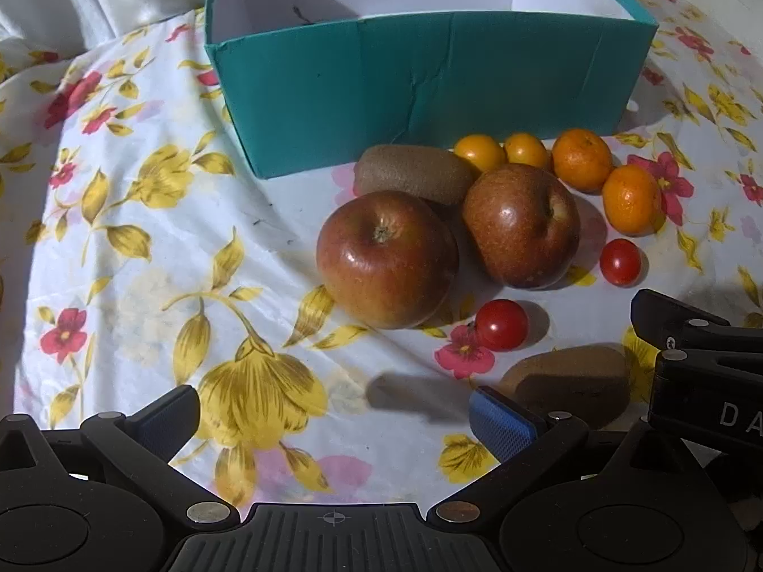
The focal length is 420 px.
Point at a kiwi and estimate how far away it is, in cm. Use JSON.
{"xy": [430, 173], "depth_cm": 22.3}
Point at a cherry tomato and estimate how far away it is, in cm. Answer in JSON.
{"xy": [502, 323], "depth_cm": 19.9}
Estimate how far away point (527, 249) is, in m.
0.192
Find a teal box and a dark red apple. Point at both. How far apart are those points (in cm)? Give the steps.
Teal box: pixel (348, 37), depth ~ 18.6 cm
Dark red apple: pixel (386, 257), depth ~ 18.4 cm
Gap across the image ~ 11.4 cm
Depth gap = 18.6 - 18.4 = 0.2 cm
Straight-line distance = sqrt(gap across the image**2 + depth gap**2) = sqrt(11.4**2 + 0.2**2) = 11.4 cm
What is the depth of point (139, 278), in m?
0.259
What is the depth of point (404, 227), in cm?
18.8
